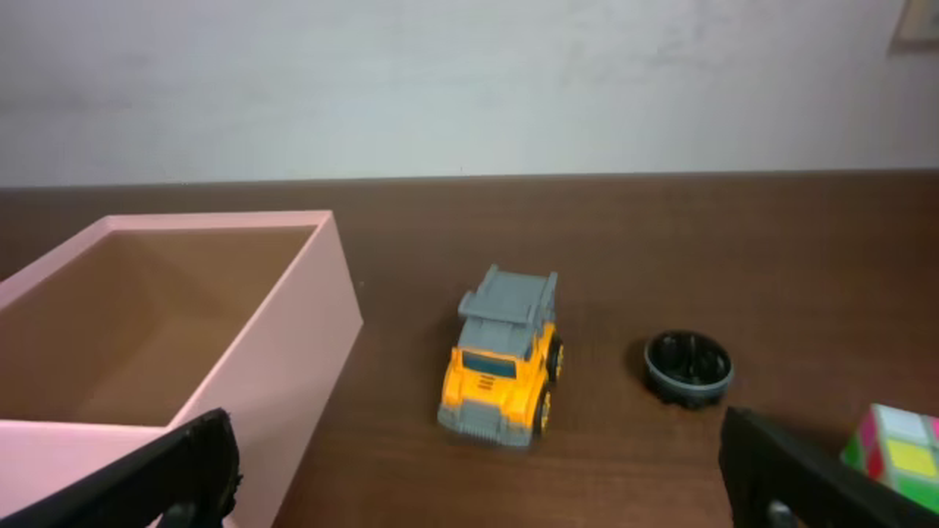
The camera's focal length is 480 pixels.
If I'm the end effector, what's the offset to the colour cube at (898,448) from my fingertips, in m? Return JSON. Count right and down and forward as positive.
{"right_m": 0.185, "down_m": 0.086, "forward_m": 0.081}

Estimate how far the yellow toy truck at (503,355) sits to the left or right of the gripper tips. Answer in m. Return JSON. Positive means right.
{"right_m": 0.020}

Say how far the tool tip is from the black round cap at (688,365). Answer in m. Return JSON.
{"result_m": 0.249}

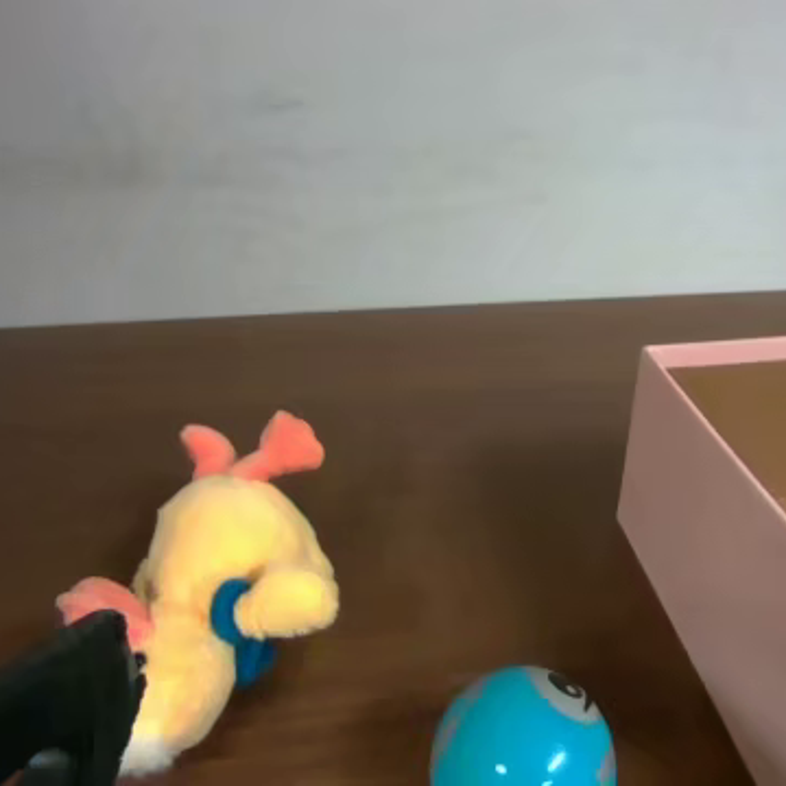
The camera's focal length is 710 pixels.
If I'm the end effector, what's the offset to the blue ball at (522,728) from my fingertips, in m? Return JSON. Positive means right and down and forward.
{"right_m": 0.013, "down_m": 0.107, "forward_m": 0.073}

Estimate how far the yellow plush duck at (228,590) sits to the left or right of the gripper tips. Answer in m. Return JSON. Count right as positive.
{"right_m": -0.094}

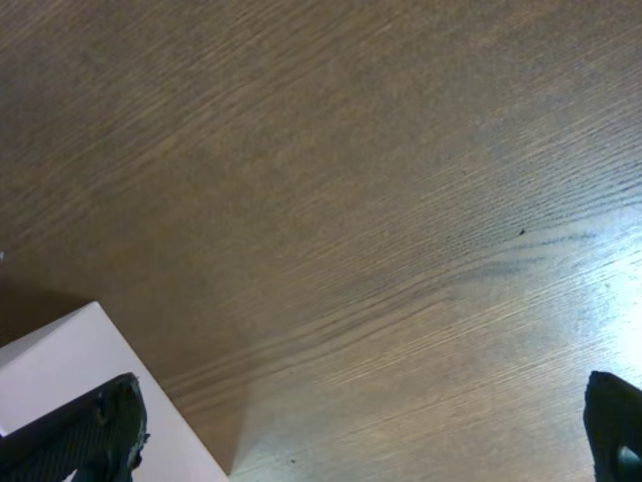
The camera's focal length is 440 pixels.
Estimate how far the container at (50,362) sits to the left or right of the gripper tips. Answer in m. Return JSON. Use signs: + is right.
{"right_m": -0.186}

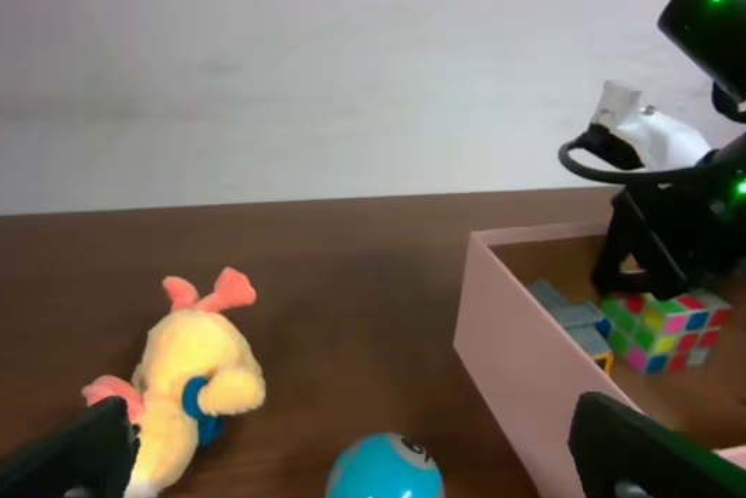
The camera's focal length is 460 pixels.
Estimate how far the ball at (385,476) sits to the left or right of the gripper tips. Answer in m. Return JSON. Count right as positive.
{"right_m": 0.013}

